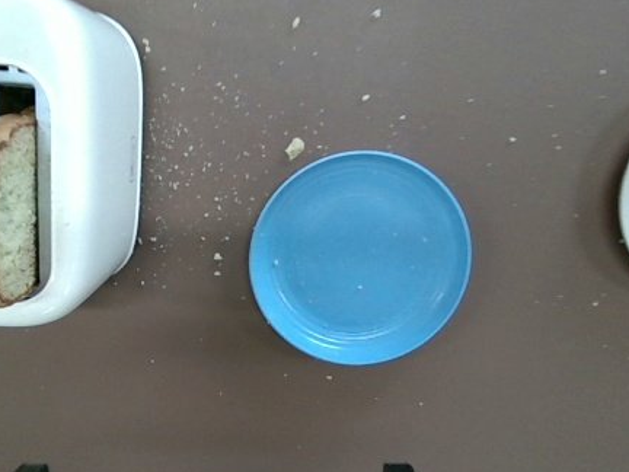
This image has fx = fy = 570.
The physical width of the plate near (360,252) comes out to 19.7 cm.
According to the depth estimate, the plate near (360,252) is 52.0 cm from the camera.
